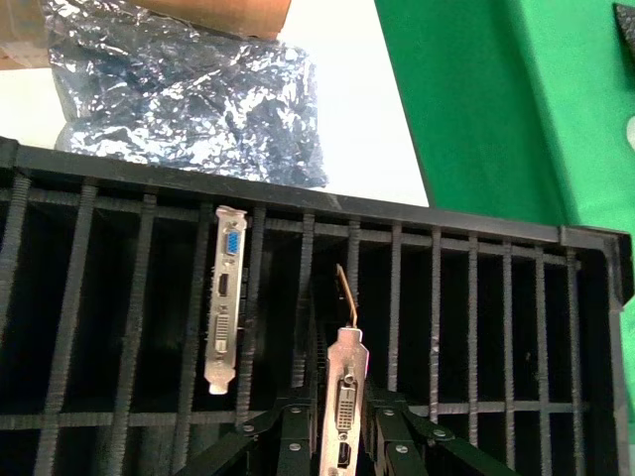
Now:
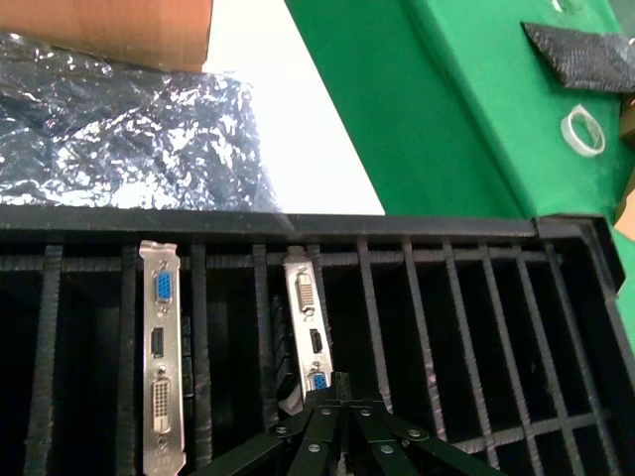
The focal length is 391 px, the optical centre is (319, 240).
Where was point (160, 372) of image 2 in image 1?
[223, 308]
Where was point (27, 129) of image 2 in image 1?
[125, 84]
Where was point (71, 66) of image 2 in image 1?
[165, 31]
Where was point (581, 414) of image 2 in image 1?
[562, 402]
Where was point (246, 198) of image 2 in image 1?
[301, 163]
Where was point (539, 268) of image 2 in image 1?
[556, 270]
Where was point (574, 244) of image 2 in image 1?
[596, 255]
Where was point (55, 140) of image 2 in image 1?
[146, 95]
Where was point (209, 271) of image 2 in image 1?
[266, 230]
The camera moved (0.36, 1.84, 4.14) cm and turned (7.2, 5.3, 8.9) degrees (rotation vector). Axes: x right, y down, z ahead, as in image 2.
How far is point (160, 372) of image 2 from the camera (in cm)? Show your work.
Same point in image 1: (223, 308)
Lens distortion: small
Without the rotation = (223, 308) rotated by (-7.2, -5.3, -8.9) degrees = (196, 380)
Parallax in x = 196 - 160 = 36 px
Pixels from centre = 196 - 319 = -123 px
Depth = (focal length * move right - pixels from centre * move ahead) / parallax = (391 * 0.36 - (-123) * 4.14) / 36 = (140.76 - (-509.22)) / 36 = 649.98 / 36 = 18.1 cm
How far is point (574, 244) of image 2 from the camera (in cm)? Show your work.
Same point in image 1: (596, 255)
Lens distortion: small
Without the rotation = (596, 255) rotated by (-7.2, -5.3, -8.9) degrees = (549, 264)
Parallax in x = 549 - 574 = -25 px
Pixels from centre = 549 - 319 = 230 px
Depth = (focal length * move right - pixels from centre * move ahead) / parallax = (391 * 0.36 - 230 * 4.14) / (-25) = (140.76 - 952.2) / (-25) = -811.44 / (-25) = 32.5 cm
